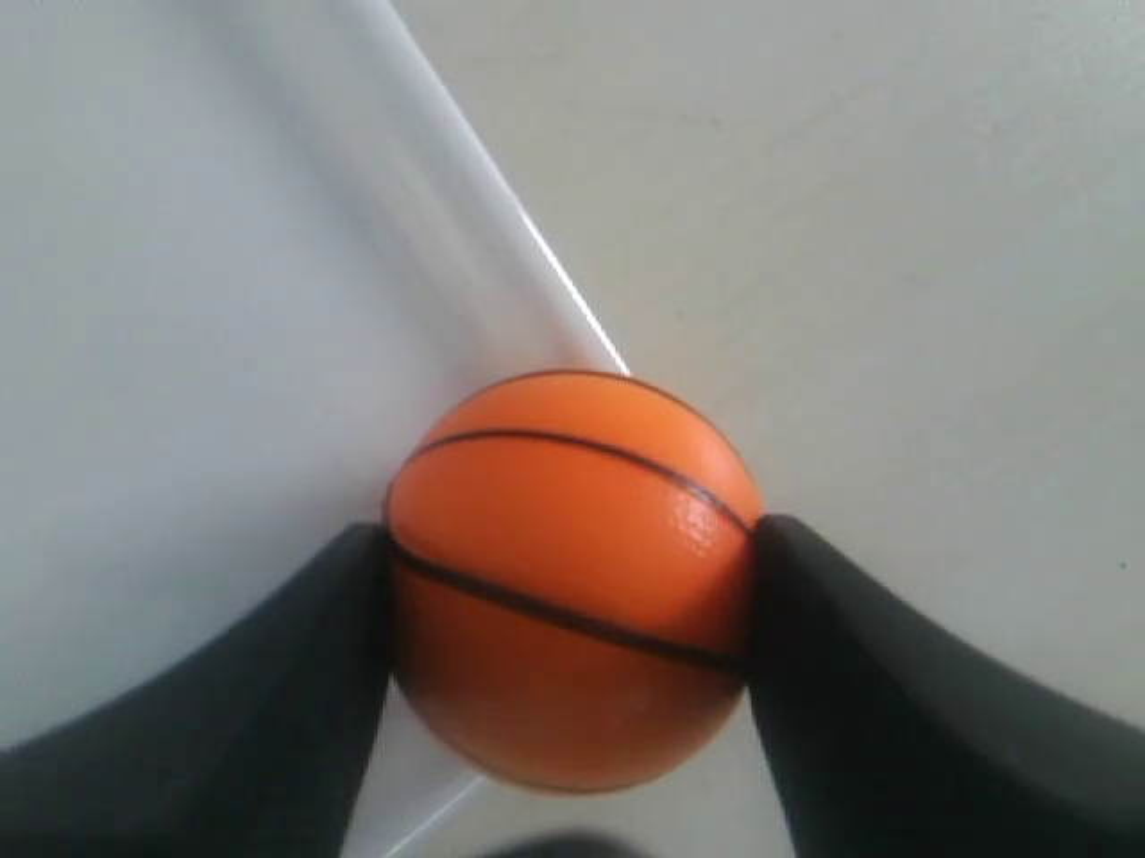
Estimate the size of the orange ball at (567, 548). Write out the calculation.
True size ~ 5.3 cm
Opposite edges: (545, 789), (584, 373)
Size in the image = sqrt((584 - 545)**2 + (789 - 373)**2) = 418 px
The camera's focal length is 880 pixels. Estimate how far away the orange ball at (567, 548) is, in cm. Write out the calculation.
Depth = focal length * true size / size in the image = 880 * 5.3 / 418 = 11.2 cm
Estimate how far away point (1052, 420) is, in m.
0.19
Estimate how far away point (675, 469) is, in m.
0.11
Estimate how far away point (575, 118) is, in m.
0.16
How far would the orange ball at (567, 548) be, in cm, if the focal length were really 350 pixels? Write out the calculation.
Depth = focal length * true size / size in the image = 350 * 5.3 / 418 = 4.4 cm
